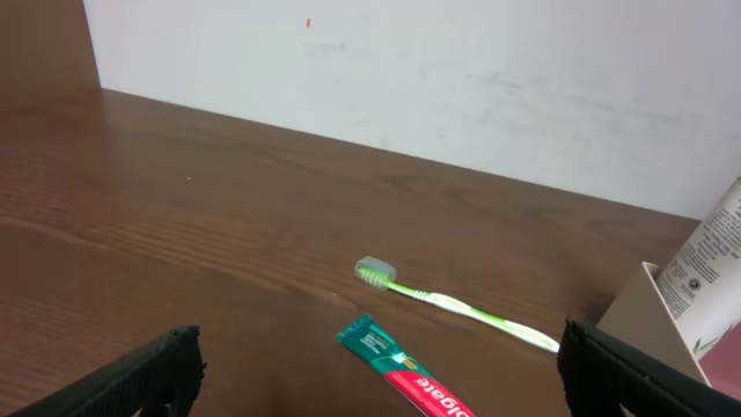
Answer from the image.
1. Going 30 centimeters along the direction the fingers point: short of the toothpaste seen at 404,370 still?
no
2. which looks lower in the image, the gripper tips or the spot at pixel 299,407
the spot at pixel 299,407
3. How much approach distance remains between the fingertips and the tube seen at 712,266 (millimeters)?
around 126 millimeters
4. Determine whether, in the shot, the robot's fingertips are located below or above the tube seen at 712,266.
below
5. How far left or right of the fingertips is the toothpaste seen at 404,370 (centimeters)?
right: 2.3 centimeters
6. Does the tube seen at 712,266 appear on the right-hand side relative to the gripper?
yes
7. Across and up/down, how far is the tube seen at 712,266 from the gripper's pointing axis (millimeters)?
right: 216 millimeters and down: 65 millimeters
